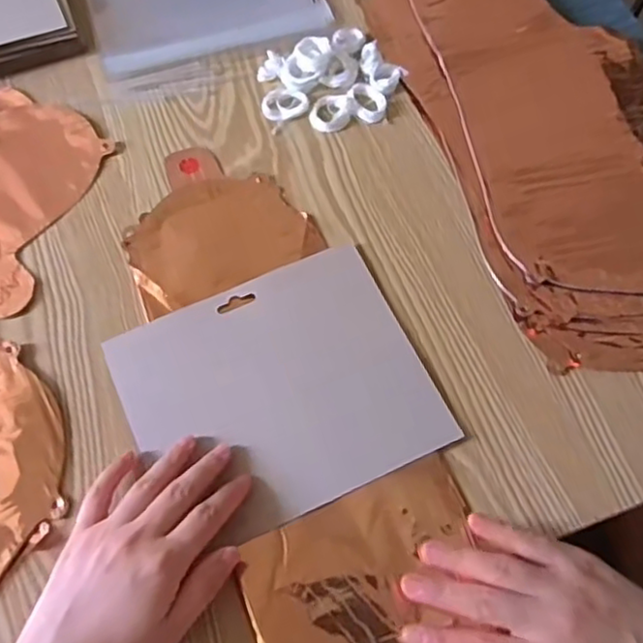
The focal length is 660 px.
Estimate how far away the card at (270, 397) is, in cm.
44.0
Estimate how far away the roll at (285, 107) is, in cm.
53.6
